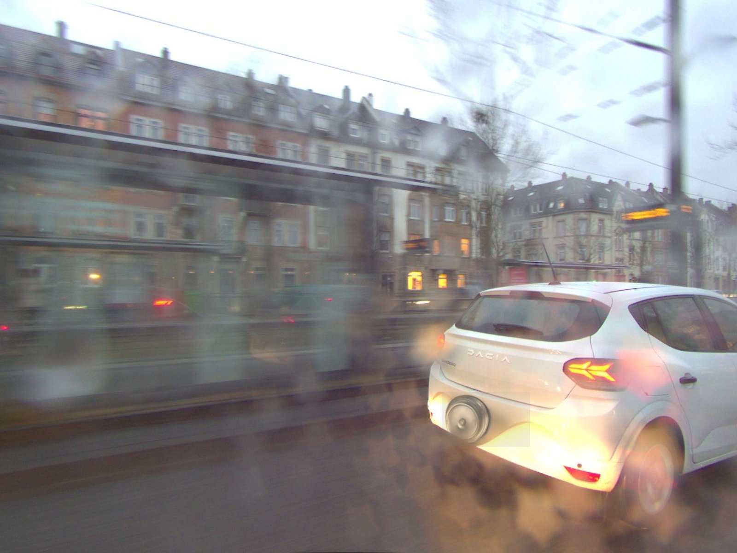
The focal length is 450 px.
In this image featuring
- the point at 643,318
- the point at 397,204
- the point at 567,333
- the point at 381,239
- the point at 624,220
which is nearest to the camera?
the point at 567,333

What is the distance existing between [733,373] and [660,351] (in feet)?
3.28

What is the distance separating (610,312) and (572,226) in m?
66.8

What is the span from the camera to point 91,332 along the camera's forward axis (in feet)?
13.3

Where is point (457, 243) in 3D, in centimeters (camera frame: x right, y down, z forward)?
(976, -354, 5038)

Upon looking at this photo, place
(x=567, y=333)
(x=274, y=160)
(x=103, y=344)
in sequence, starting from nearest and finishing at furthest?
1. (x=567, y=333)
2. (x=103, y=344)
3. (x=274, y=160)

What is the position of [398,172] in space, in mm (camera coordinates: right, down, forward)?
(370, -1272, 5783)

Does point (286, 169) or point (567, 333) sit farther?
point (286, 169)

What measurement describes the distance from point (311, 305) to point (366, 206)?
1.44 m

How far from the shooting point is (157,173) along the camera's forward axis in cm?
488

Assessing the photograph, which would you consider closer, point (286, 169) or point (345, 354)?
point (286, 169)

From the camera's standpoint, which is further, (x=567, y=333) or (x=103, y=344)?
(x=103, y=344)

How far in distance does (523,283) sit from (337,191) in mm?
20269

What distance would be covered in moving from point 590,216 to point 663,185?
59.1 meters

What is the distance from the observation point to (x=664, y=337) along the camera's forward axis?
10.3 feet

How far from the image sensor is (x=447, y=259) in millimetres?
48337

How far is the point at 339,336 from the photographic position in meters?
6.01

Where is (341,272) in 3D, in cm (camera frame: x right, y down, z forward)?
(-37, -5, 595)

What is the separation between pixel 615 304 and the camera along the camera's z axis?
9.99ft

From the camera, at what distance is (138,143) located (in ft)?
13.6

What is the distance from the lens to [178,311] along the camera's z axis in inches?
177

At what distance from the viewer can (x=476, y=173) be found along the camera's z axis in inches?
303

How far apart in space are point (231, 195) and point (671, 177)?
9.65 m
